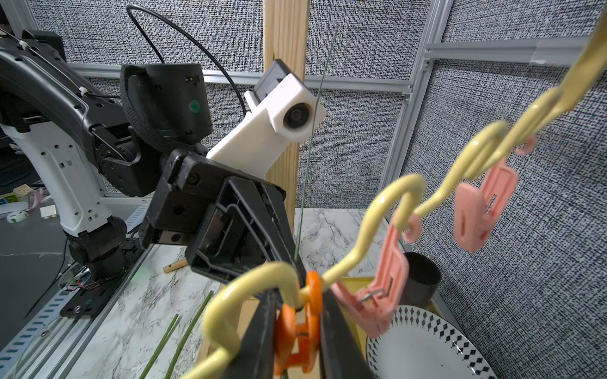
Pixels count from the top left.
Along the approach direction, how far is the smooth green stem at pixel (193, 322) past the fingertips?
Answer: 20.0 cm
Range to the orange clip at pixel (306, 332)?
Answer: 7.4 cm
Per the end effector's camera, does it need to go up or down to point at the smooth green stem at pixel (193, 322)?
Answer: down
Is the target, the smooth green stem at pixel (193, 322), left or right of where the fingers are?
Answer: left
